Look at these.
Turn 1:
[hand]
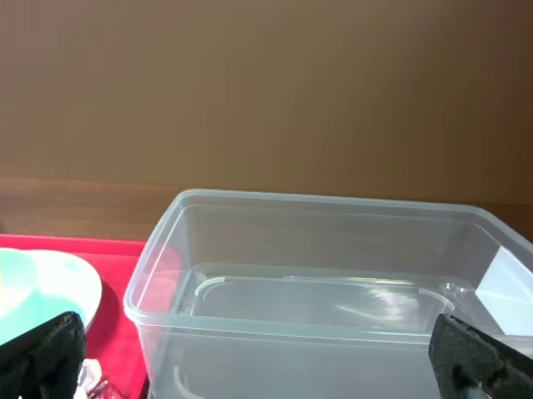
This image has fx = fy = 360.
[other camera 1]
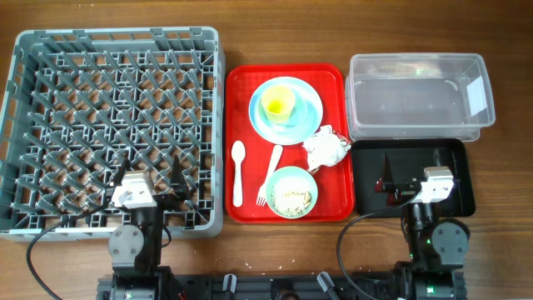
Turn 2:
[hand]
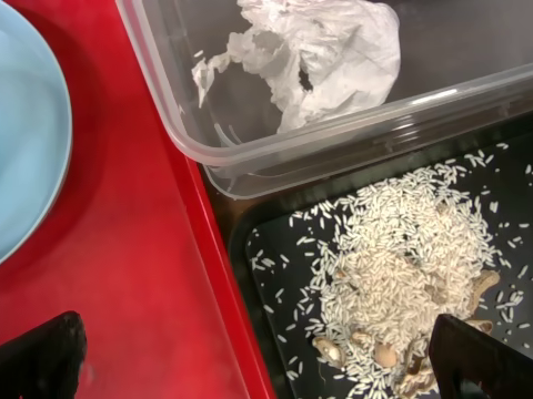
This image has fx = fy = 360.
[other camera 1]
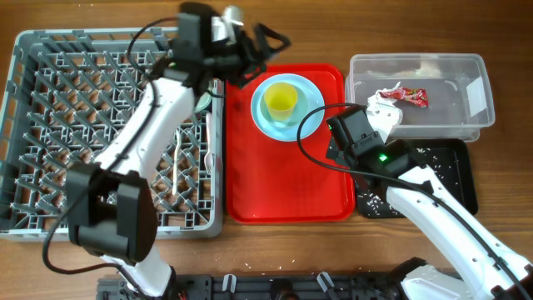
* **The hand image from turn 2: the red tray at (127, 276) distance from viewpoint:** 211 millimetres.
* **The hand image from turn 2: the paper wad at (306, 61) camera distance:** 181 millimetres.
